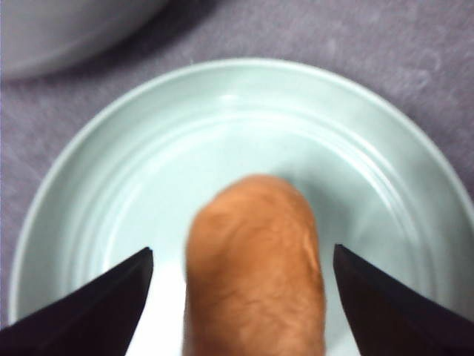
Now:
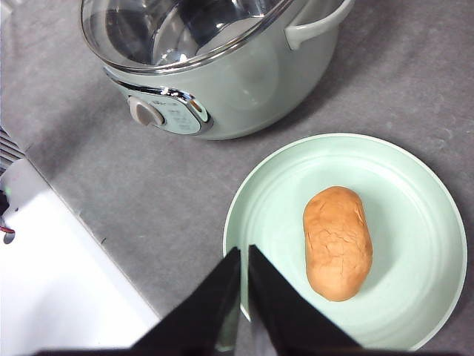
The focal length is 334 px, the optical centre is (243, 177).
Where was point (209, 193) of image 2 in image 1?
[6, 190]
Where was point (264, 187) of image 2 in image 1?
[102, 177]
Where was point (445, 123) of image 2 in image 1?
[427, 40]
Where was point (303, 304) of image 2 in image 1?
on the gripper
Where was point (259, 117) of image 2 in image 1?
[70, 28]
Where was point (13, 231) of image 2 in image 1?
out of view
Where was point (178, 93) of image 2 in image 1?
out of view
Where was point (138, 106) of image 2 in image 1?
out of view
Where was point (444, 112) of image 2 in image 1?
[424, 20]
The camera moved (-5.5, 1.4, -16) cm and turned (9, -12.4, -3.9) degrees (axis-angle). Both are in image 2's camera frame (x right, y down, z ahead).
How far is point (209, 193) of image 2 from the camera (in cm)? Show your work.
Same point in image 1: (6, 190)
Lens distortion: small
Without the rotation = (6, 190) rotated by (-9, 12.4, 3.9) degrees = (97, 226)
Shift in x = 97 - 209 = -112 px
Pixels from centre = 97 - 243 = -146 px
Depth = (focal length · move right - pixels from centre · move ahead) / shift = (334 · (-5.5) - (-146) · (-16)) / (-112) = (-1837 - 2336) / (-112) = -4173 / (-112) = 37.3 cm
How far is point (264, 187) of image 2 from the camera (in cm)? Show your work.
Same point in image 1: (102, 177)
Lens distortion: small
Without the rotation = (102, 177) rotated by (-9, 12.4, 3.9) degrees = (179, 222)
Shift in x = 179 - 264 = -85 px
Pixels from centre = 179 - 243 = -64 px
Depth = (focal length · move right - pixels from centre · move ahead) / shift = (334 · (-5.5) - (-64) · (-16)) / (-85) = (-1837 - 1024) / (-85) = -2861 / (-85) = 33.7 cm
